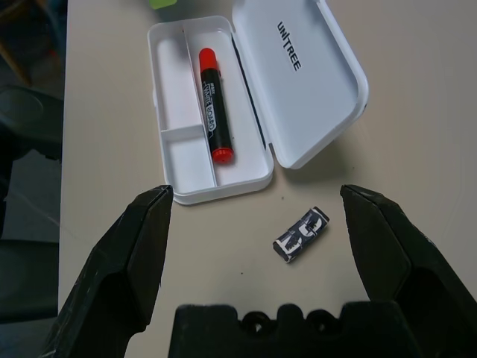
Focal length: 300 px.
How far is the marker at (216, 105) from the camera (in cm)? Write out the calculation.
True size: about 1.6 cm
Edge pixels: (205, 107), (223, 104)
Size in pixels = sqrt((223 - 205)^2 + (107 - 104)^2) = 18 px
Distance = focal length * true size / size in pixels = 300 * 1.6 / 18 = 26.7 cm
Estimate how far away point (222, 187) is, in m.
0.22
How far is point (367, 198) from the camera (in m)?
0.10
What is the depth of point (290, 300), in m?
0.20
